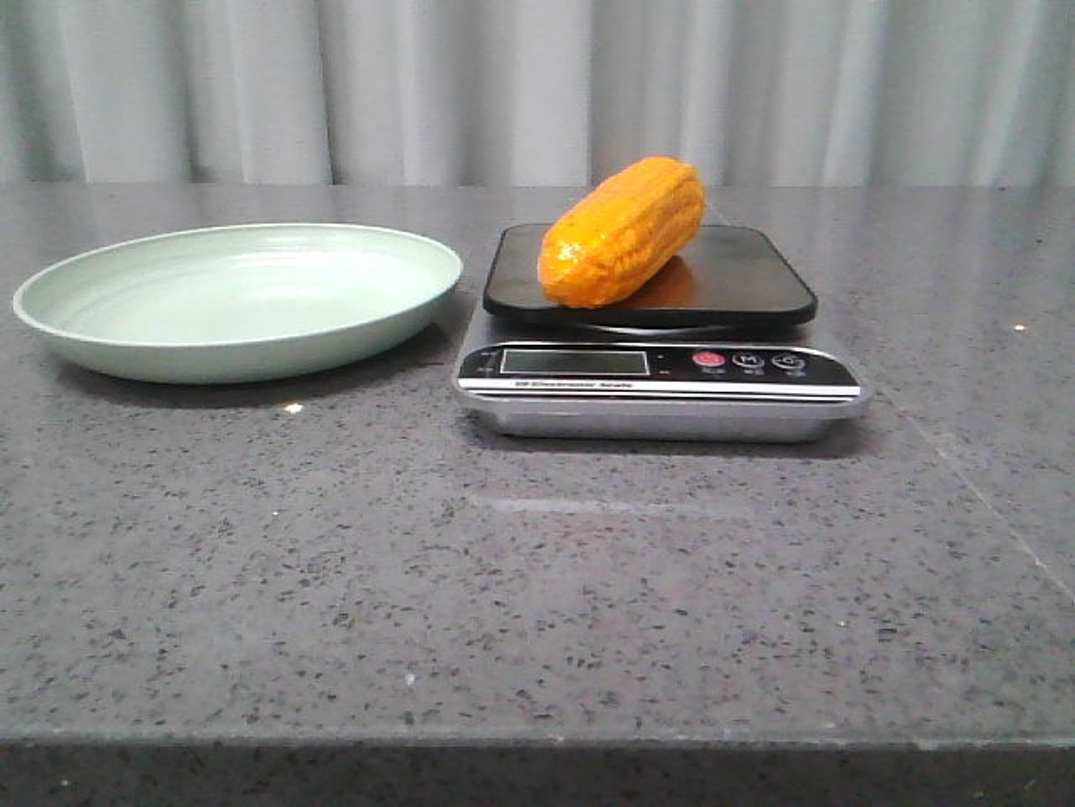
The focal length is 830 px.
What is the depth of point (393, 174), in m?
0.80
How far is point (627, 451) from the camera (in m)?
0.29
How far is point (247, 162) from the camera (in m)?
0.76
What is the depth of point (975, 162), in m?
0.76
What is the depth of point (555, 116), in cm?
73.9
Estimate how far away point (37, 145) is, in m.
0.81
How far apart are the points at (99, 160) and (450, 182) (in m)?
0.32
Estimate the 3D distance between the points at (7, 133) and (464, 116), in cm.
42.2
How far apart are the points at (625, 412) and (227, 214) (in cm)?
68.4
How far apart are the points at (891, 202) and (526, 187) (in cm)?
37.3
